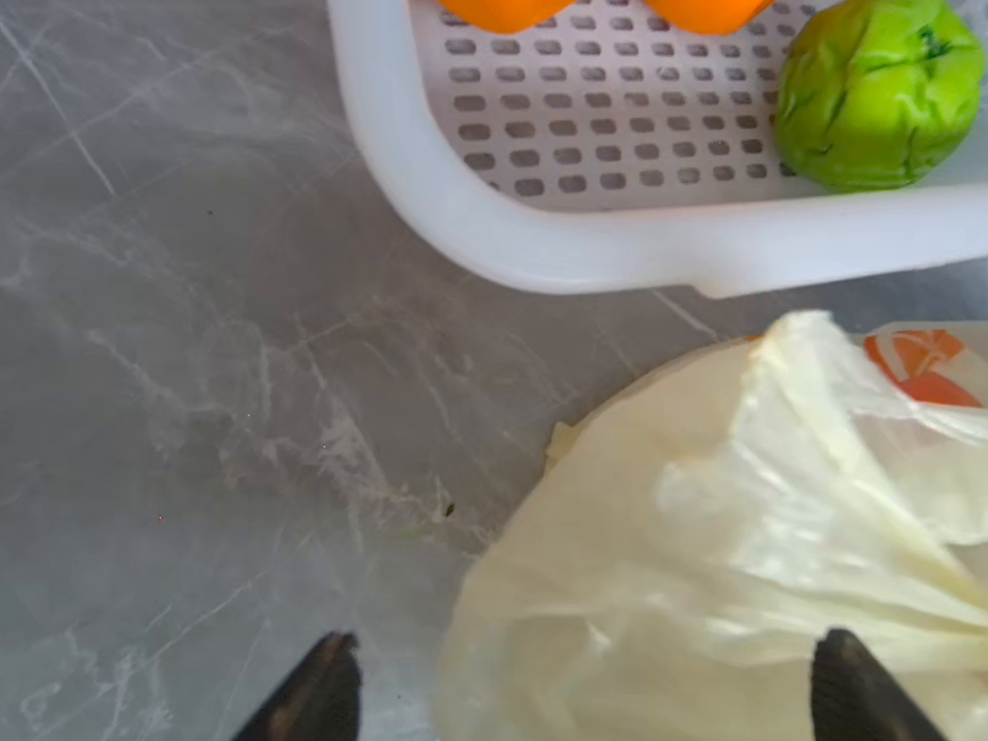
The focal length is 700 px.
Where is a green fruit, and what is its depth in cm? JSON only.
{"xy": [886, 63], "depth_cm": 22.7}
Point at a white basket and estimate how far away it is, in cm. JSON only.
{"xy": [568, 149], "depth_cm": 24.3}
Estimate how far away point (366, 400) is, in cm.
20.5
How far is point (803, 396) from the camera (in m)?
0.115
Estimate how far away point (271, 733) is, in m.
0.074
